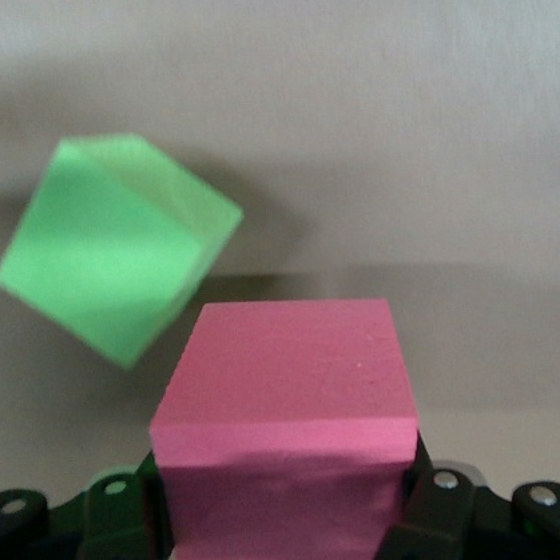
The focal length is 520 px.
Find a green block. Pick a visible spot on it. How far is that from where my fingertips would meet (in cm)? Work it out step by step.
Where the fingertips would meet: pixel (295, 429), depth ≈ 16.4 cm
Green block: pixel (119, 238), depth ≈ 17.9 cm
Forward = object depth - fingertip depth = 17.9 - 16.4 = 1.5 cm
Right of the fingertips ≈ -6.2 cm
Down from the fingertips ≈ -6.1 cm
Straight-line distance = √(forward² + right² + down²) = √(1.5² + (-6.2)² + (-6.1)²) = 8.8 cm
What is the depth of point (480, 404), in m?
0.253
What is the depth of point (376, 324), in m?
0.150
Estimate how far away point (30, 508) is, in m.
0.104
